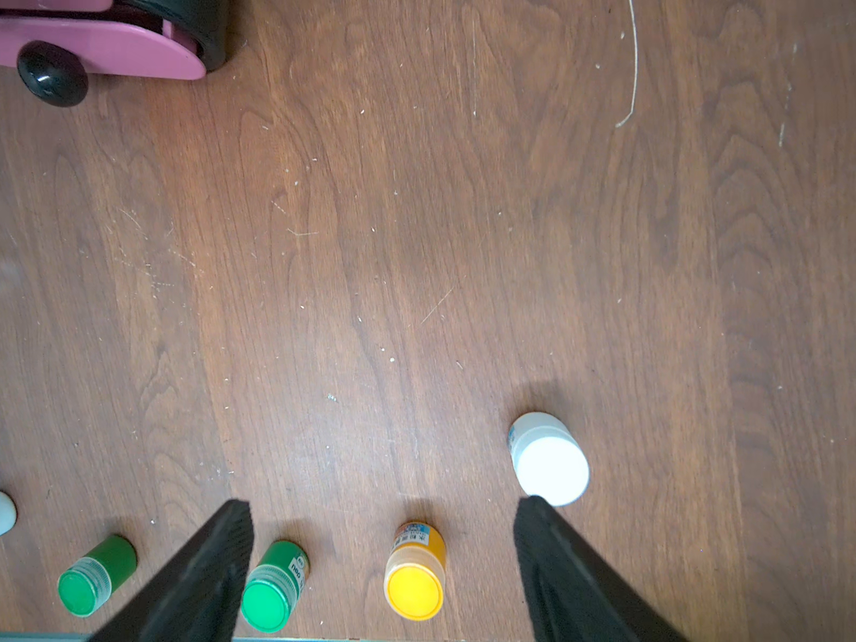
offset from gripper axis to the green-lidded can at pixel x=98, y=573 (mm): left 202 / down 172
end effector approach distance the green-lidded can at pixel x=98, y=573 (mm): 84
